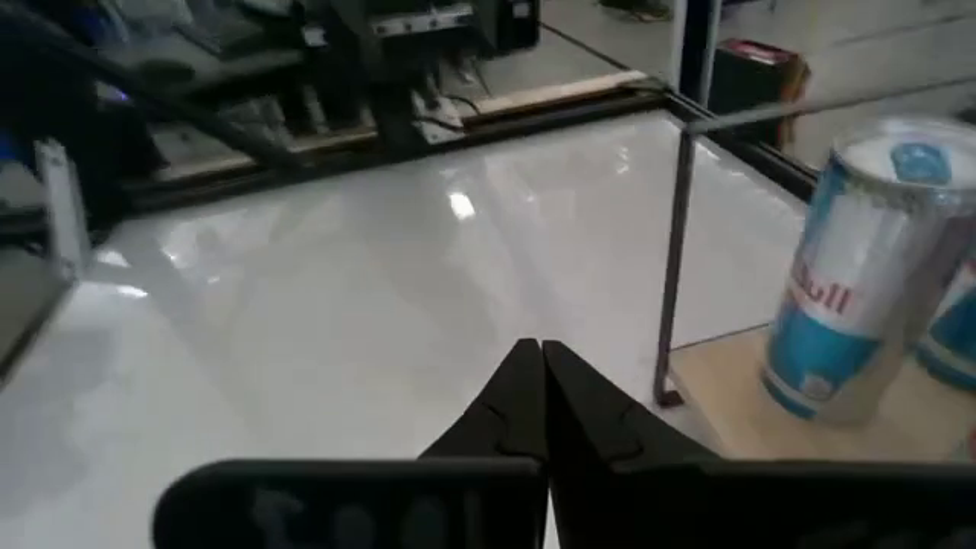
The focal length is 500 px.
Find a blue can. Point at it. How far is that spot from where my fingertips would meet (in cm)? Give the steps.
Where the fingertips would meet: pixel (542, 360), depth ≈ 10.9 cm
Blue can: pixel (854, 282), depth ≈ 18.8 cm
Ahead = object depth - fingertip depth = 18.8 - 10.9 = 7.9 cm
Right of the fingertips ≈ 12.8 cm
Down from the fingertips ≈ -1.6 cm
Straight-line distance = √(ahead² + right² + down²) = √(7.9² + 12.8² + (-1.6)²) = 15.1 cm
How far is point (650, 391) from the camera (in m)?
0.328
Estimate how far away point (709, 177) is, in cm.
55.4
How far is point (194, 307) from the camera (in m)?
0.465
